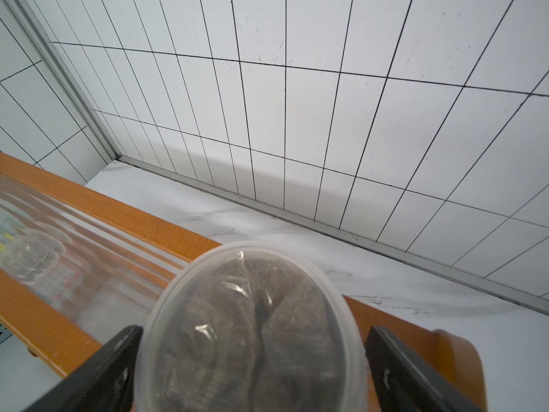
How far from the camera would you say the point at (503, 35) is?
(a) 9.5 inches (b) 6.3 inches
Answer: a
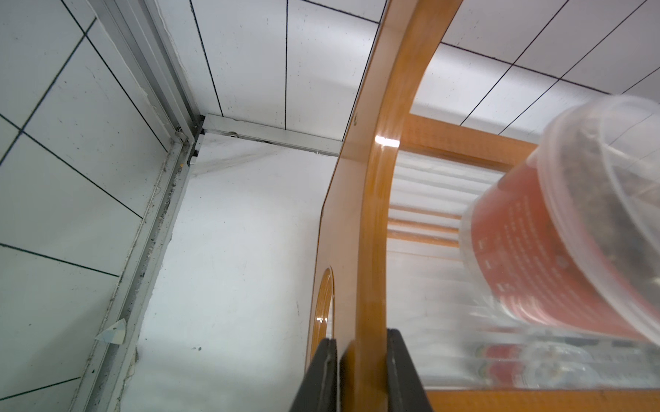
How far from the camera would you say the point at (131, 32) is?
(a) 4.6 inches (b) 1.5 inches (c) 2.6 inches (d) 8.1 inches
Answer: d
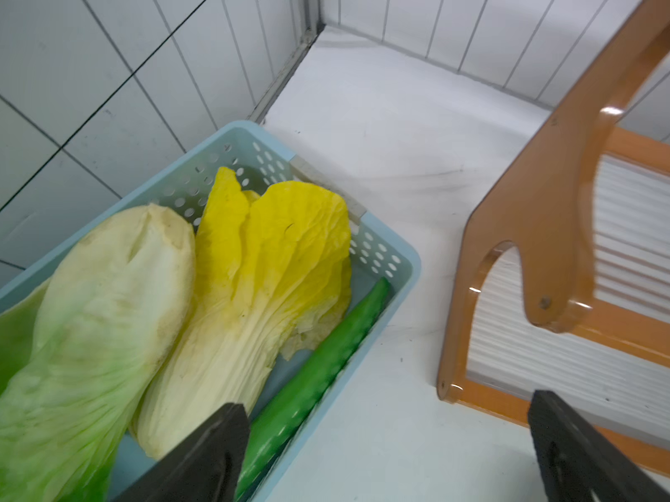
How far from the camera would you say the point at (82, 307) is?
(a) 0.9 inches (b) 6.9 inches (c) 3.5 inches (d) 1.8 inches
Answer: b
